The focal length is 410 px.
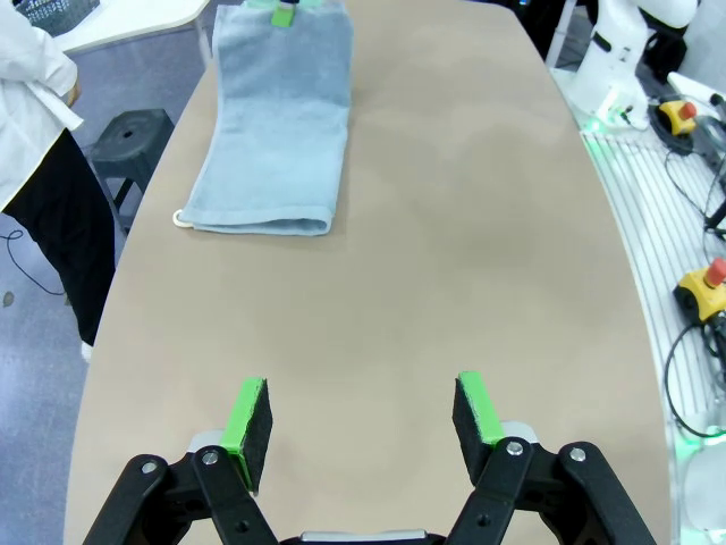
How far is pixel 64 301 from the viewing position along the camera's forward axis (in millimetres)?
1368

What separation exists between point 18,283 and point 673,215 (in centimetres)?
231.5

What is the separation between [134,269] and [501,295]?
39.8 cm

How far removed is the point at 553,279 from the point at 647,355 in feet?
0.459

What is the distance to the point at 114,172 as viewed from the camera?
121.2 cm

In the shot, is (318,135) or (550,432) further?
(318,135)

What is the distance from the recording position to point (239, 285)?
1.324 feet

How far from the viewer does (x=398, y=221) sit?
17.49 inches

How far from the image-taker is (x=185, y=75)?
209.7 centimetres

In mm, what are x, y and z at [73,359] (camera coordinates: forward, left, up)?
(1256, 1083, -298)

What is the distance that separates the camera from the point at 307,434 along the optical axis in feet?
1.092

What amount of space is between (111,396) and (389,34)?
0.709 metres

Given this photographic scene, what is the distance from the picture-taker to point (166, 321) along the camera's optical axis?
38.2cm

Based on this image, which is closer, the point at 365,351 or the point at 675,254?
the point at 365,351

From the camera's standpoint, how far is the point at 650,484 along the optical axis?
29.8 cm

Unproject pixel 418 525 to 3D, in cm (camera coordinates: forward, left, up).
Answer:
(29.5, -4.6, -20.1)
